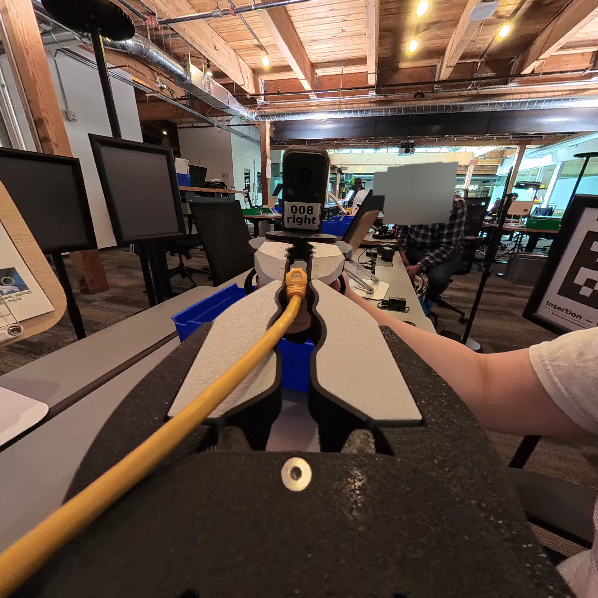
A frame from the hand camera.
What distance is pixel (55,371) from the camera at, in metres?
Roughly 0.438 m.
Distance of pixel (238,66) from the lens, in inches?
Maybe 188.8 in.
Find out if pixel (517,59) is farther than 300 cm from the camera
Yes
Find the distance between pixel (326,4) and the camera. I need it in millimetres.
About 3472 mm from the camera.
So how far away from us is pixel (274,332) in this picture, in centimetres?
8.8 cm.
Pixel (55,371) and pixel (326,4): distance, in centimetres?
524.3 cm or so.
